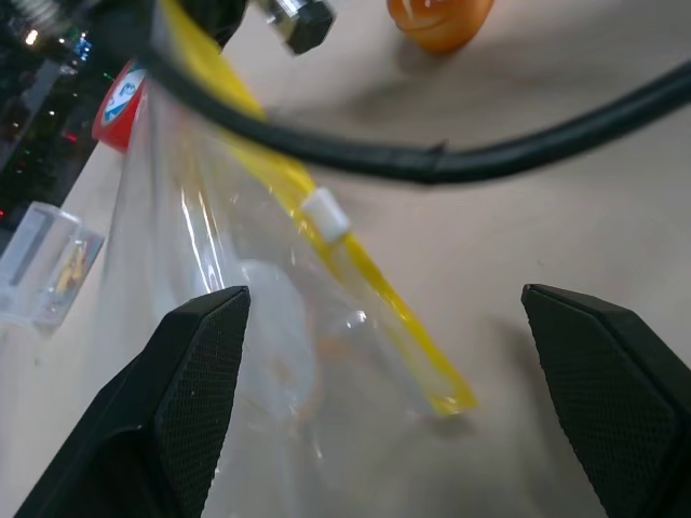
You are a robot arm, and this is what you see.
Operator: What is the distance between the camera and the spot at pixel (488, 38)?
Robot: Around 17.6 centimeters.
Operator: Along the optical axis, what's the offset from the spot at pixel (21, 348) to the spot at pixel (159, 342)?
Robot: Estimated -35.5 centimeters.
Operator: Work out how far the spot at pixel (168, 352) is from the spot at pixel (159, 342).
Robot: Just about 0.4 centimeters.
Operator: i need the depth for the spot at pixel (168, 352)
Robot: Its depth is about 6.7 centimeters.
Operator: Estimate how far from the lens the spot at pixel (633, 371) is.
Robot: Roughly 6.4 centimeters.
